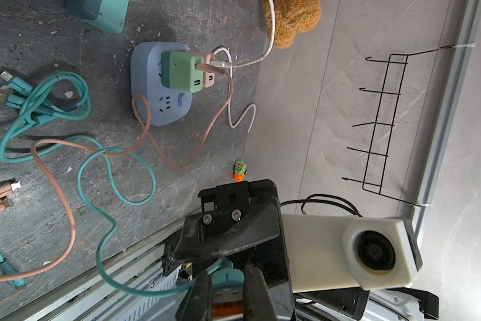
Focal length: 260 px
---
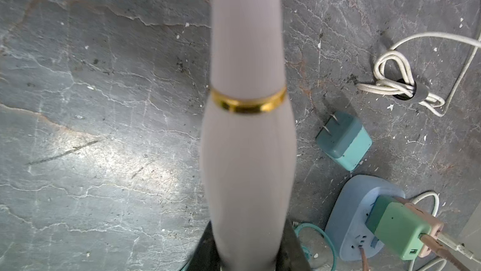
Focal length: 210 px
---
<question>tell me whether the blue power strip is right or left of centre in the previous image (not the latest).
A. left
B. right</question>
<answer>A.</answer>
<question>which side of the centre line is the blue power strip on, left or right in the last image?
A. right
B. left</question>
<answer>A.</answer>
